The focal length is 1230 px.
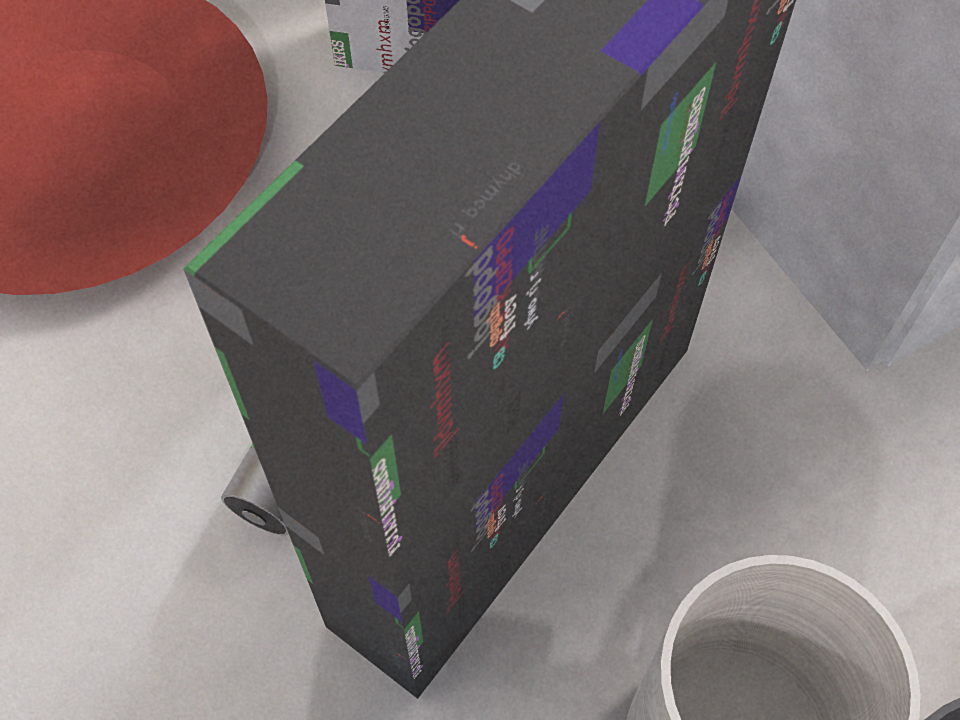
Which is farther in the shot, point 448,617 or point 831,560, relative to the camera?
point 831,560

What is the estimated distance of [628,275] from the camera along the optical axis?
0.40 metres

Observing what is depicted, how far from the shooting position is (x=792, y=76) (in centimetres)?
51.7

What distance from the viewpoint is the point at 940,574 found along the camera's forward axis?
1.731ft

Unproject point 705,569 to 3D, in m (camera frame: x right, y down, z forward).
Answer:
(0.097, 0.090, 0.529)

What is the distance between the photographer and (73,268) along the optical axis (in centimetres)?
58.4

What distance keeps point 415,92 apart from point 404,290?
5.5 cm

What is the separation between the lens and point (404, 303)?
0.864ft

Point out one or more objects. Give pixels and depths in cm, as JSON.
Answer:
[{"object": "box", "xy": [480, 292], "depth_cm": 28.5}]

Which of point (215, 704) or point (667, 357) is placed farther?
point (667, 357)

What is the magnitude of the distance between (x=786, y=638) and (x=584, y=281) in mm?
197

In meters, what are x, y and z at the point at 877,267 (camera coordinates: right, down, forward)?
(0.171, -0.040, 0.527)

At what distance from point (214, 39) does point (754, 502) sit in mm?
366

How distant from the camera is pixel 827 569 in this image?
1.345 ft

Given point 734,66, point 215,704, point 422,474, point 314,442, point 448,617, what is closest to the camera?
point 314,442

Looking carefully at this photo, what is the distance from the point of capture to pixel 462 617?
0.48m

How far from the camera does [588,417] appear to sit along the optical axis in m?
0.47

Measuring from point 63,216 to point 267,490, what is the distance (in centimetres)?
19.9
